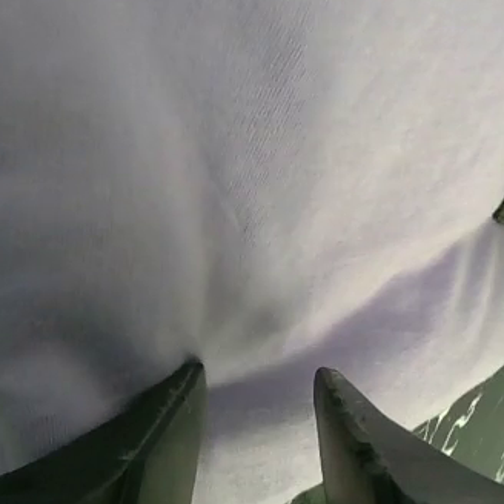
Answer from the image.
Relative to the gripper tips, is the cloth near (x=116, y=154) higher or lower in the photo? higher
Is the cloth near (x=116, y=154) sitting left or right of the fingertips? left
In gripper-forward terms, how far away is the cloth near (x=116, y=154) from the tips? 0.9 centimeters
